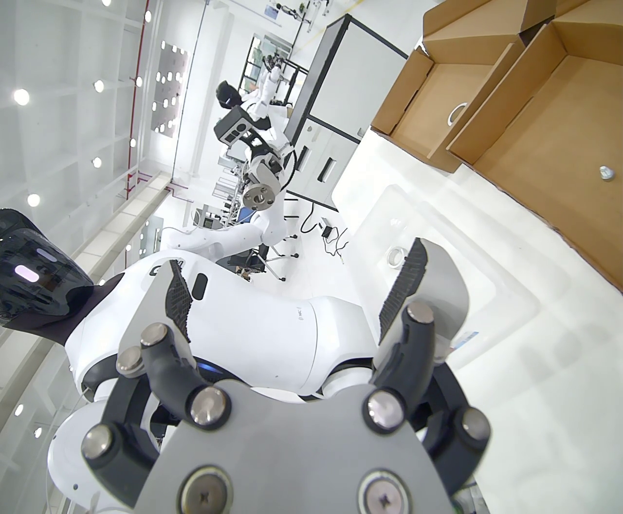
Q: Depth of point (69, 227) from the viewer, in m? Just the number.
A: 4.45
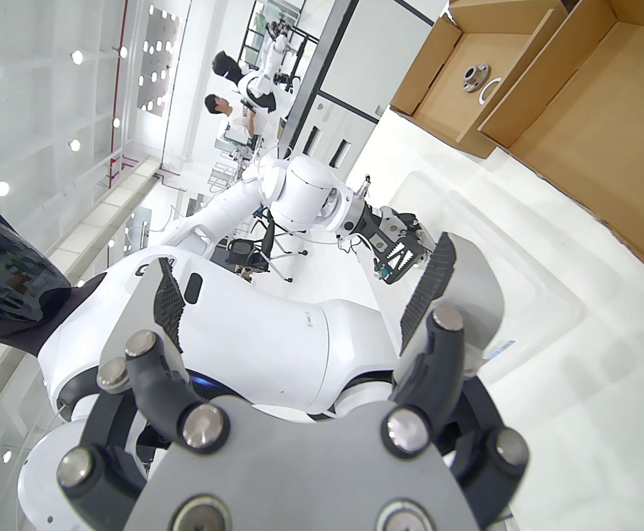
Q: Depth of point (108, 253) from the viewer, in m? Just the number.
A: 5.20
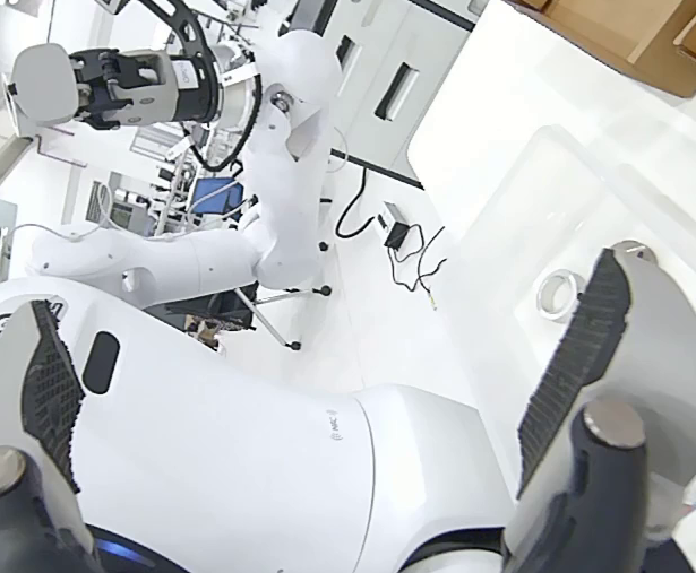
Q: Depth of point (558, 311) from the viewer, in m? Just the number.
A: 0.51
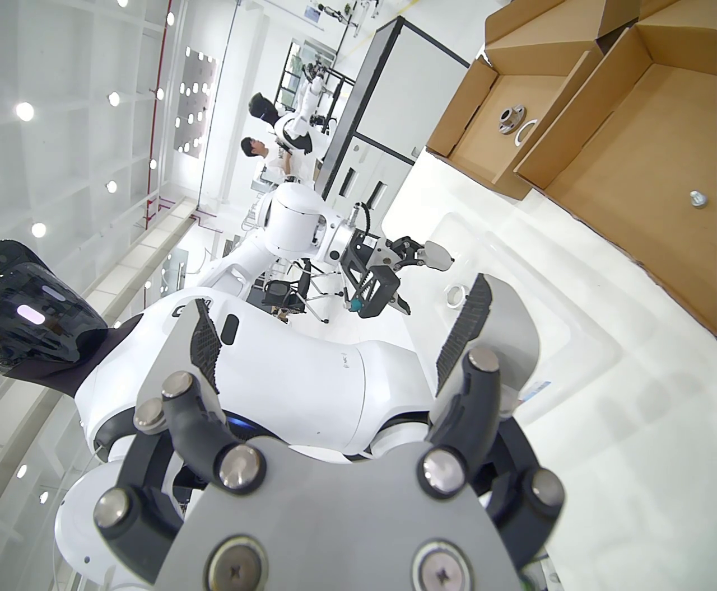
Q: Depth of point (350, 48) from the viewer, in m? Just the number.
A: 4.32
